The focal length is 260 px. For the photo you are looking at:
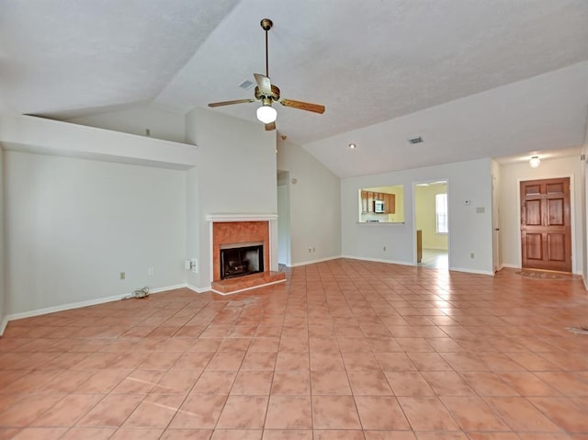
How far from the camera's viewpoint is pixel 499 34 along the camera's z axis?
2648 mm

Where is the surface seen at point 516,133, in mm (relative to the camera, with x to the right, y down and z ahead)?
(3890, -1508, 4605)

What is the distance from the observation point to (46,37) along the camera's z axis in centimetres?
192

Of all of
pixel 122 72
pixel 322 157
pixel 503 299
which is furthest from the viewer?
pixel 322 157

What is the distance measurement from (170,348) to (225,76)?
10.5 ft

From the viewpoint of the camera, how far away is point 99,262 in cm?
384

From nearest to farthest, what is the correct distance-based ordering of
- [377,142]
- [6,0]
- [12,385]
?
1. [6,0]
2. [12,385]
3. [377,142]

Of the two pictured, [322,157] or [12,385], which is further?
[322,157]

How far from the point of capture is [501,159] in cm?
562

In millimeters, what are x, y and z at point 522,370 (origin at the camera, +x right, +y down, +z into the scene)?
(1777, 1173, 2053)

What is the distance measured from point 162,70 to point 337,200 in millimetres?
5651

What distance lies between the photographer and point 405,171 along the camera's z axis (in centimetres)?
663

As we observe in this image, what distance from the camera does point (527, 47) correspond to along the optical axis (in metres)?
2.86

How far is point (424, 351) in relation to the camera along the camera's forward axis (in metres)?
2.38

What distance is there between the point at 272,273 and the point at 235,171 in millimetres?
2040

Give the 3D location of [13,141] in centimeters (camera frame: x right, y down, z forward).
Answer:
(-311, -88, 292)

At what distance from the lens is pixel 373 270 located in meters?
5.96

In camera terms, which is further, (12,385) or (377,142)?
(377,142)

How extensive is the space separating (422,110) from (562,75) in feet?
5.59

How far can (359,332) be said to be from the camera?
2.80 metres

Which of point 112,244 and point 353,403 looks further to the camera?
point 112,244

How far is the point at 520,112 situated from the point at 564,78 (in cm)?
73

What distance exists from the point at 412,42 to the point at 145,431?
3.96m
